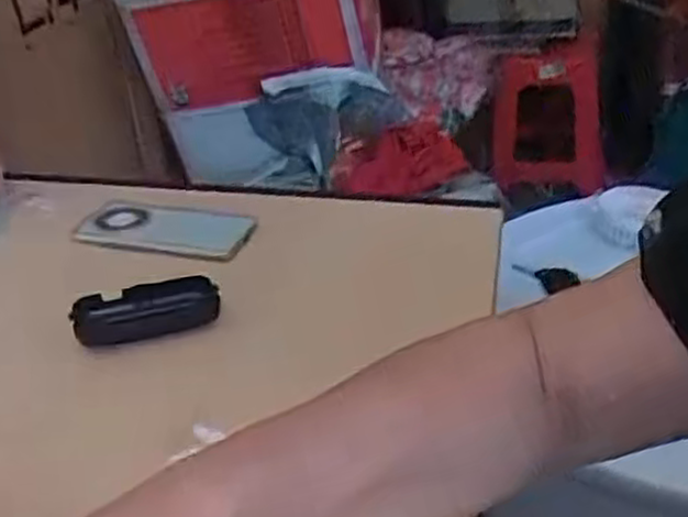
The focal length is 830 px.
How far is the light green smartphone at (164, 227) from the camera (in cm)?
79.6
